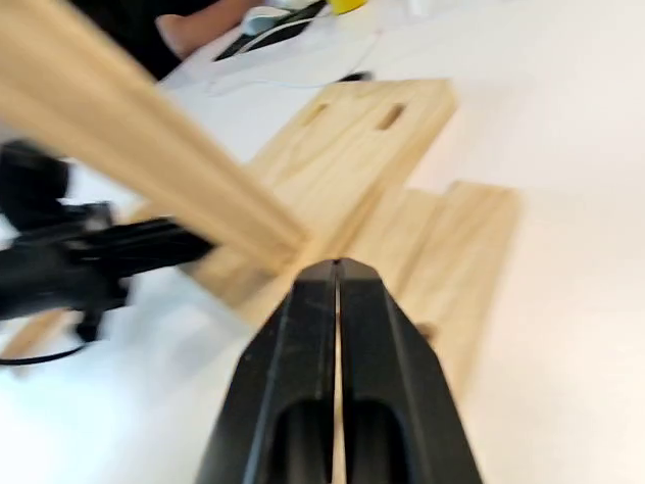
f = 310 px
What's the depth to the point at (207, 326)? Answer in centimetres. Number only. 21.3
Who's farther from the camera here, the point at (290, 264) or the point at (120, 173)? point at (290, 264)
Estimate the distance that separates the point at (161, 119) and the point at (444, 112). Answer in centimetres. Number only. 20.3
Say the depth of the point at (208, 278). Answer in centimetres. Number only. 20.8
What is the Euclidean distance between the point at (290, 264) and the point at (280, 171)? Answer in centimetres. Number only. 10.4
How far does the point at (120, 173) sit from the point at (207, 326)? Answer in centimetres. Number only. 12.2
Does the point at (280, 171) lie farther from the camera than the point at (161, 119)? yes
